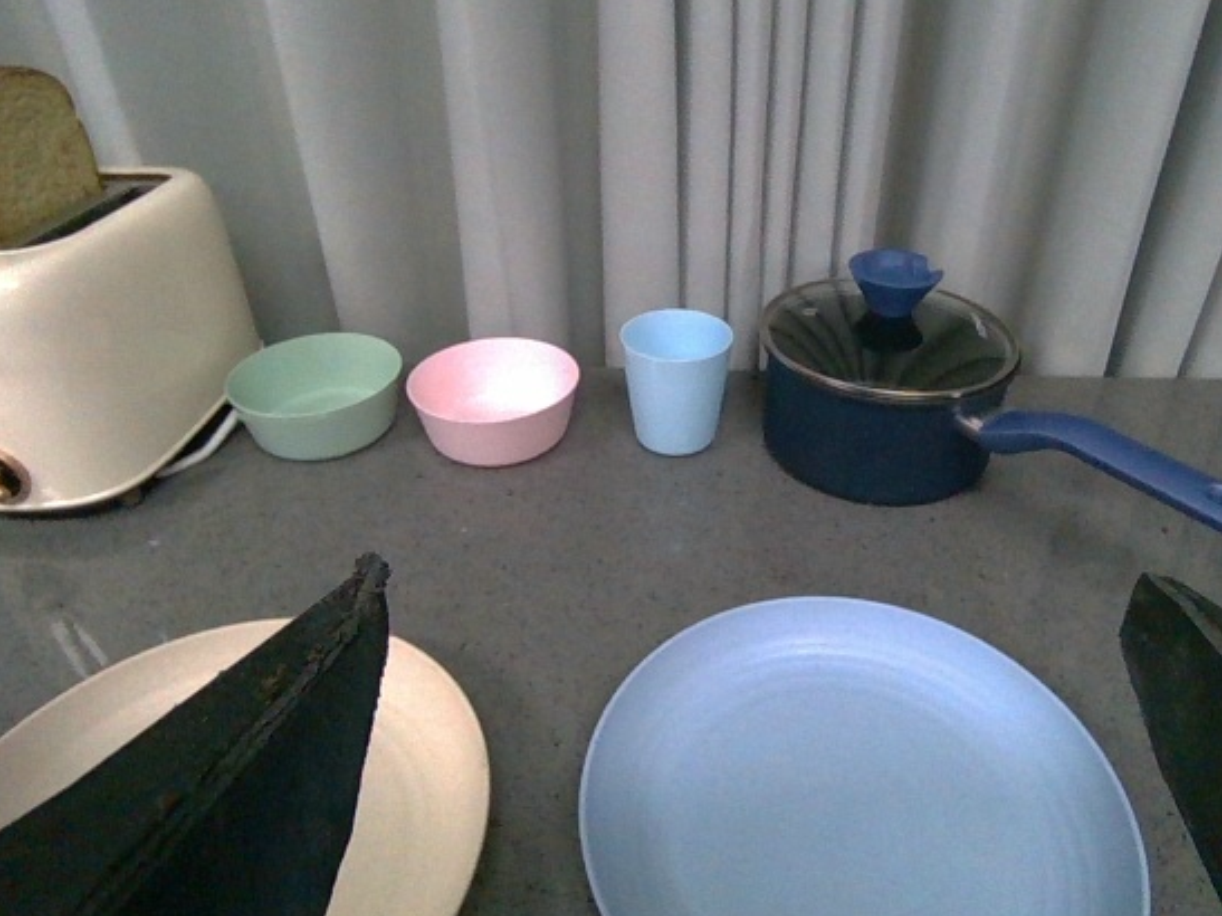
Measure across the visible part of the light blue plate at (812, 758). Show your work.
True size ≈ 22.3 cm
Opposite edges: (586, 760), (1106, 760)
Size in the image = 1106 − 586 = 520 px
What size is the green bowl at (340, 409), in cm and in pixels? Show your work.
True size ≈ 11.1 cm
Opposite edges: (228, 396), (396, 396)
Size in the image = 396 − 228 = 168 px
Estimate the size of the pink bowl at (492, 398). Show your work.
True size ≈ 11.2 cm
Opposite edges: (412, 402), (573, 402)
Size in the image = 573 − 412 = 161 px
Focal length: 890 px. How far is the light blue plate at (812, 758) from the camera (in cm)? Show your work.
Distance from the camera = focal length × true size ÷ size in the image = 890 × 22.3 ÷ 520 = 38.2 cm
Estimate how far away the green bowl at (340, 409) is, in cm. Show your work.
Distance from the camera = focal length × true size ÷ size in the image = 890 × 11.1 ÷ 168 = 58.8 cm
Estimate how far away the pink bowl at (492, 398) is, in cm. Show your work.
Distance from the camera = focal length × true size ÷ size in the image = 890 × 11.2 ÷ 161 = 61.9 cm
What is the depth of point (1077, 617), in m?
0.490
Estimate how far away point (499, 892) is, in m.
0.353
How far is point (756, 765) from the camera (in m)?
0.398
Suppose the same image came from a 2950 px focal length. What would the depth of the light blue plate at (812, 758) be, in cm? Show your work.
Distance from the camera = focal length × true size ÷ size in the image = 2950 × 22.3 ÷ 520 = 126.5 cm
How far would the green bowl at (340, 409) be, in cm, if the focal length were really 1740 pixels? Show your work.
Distance from the camera = focal length × true size ÷ size in the image = 1740 × 11.1 ÷ 168 = 115.0 cm
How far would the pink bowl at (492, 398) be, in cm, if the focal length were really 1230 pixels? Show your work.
Distance from the camera = focal length × true size ÷ size in the image = 1230 × 11.2 ÷ 161 = 85.6 cm
